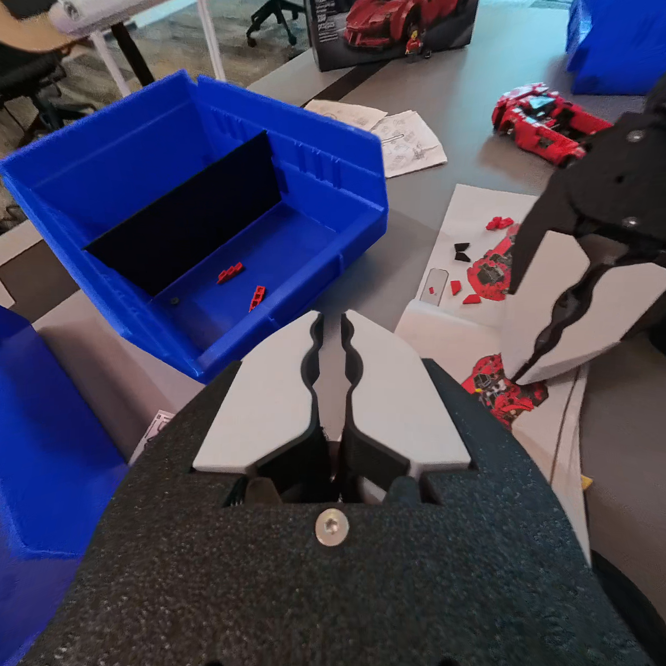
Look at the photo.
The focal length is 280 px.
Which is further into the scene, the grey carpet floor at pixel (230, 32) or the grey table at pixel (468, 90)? the grey carpet floor
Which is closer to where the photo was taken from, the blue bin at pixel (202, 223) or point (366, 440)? point (366, 440)
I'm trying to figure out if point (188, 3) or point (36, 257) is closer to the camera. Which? point (36, 257)
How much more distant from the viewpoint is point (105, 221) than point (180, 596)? approx. 11.3 inches
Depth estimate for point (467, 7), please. approx. 17.5 inches
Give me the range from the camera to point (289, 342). approx. 4.1 inches
